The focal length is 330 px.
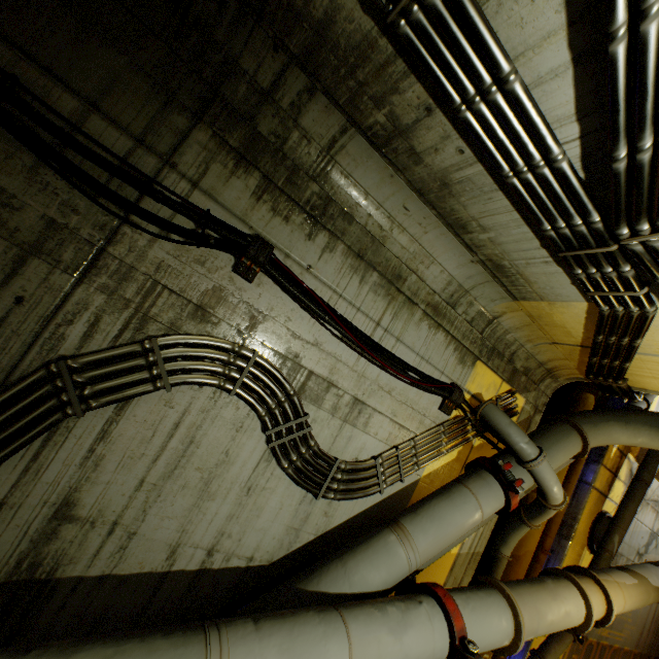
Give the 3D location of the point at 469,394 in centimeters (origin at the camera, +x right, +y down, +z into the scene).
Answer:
(188, 88, 444)

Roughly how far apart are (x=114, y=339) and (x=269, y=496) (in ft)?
6.67

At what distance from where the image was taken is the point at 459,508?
140 inches

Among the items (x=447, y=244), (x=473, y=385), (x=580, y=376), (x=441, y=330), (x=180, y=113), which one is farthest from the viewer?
(x=580, y=376)

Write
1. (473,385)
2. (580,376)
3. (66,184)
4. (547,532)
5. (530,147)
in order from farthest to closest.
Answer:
(547,532)
(580,376)
(473,385)
(66,184)
(530,147)

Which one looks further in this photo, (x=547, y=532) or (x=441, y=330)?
(x=547, y=532)

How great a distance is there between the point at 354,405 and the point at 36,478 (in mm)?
2719

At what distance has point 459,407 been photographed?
426 centimetres

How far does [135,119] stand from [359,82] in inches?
67.1

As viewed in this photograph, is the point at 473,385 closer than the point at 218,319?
No

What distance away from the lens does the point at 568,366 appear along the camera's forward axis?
15.9 feet

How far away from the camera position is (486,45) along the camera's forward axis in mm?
1720

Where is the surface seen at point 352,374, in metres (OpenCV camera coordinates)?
(0.25, 0.49, 3.57)

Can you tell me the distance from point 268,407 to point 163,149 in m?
2.32

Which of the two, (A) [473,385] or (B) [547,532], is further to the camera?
(B) [547,532]

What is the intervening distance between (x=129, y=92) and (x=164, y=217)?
91 cm

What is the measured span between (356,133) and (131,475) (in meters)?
3.45

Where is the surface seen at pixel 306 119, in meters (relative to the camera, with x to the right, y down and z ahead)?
(-0.21, -1.86, 2.92)

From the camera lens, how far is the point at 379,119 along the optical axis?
104 inches

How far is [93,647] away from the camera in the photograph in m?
1.84

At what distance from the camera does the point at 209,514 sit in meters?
3.01

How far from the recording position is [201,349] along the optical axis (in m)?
2.78

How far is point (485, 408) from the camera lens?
4164 mm
